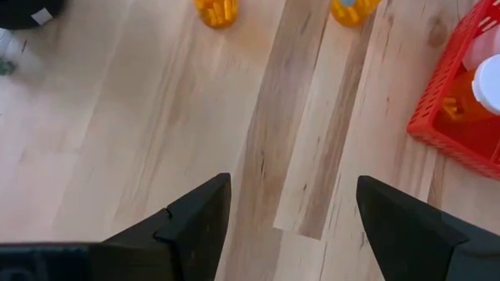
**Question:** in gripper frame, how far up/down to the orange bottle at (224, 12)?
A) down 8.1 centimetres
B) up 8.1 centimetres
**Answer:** B

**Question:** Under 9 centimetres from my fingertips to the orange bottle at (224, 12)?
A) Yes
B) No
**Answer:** B

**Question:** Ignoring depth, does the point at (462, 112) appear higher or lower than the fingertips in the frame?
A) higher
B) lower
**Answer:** A

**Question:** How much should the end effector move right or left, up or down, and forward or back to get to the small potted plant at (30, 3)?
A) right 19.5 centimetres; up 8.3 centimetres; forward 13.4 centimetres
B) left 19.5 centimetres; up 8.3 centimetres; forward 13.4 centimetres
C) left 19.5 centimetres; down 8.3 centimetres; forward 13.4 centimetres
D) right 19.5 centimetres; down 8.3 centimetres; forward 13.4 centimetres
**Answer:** B

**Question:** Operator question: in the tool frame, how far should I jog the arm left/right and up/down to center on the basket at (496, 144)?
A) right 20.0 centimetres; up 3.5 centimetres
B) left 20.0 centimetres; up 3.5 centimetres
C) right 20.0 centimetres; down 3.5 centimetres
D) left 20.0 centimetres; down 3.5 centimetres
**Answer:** C

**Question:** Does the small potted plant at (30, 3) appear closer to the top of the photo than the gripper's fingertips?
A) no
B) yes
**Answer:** B

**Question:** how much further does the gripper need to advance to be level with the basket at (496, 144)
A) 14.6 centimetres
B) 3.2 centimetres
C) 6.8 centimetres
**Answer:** A

